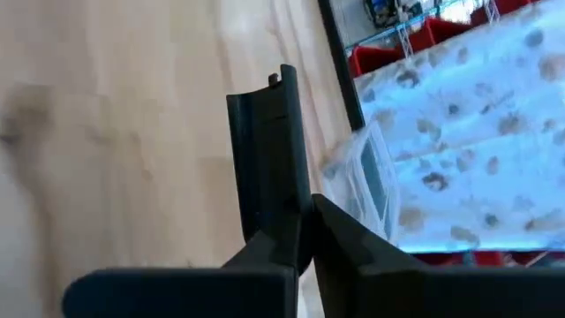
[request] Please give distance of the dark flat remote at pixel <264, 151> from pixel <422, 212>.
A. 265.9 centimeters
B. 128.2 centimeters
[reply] B.
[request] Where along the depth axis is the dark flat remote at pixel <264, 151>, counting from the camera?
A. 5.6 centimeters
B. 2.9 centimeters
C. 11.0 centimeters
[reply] C.
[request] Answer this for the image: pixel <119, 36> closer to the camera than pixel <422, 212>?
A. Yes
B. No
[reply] A.
